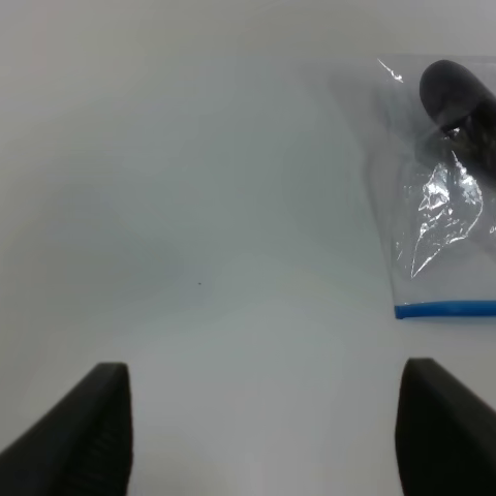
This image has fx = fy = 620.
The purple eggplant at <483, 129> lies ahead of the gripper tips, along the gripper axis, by 336 mm.
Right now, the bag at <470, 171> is 385 mm from the gripper tips.
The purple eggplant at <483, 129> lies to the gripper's right.
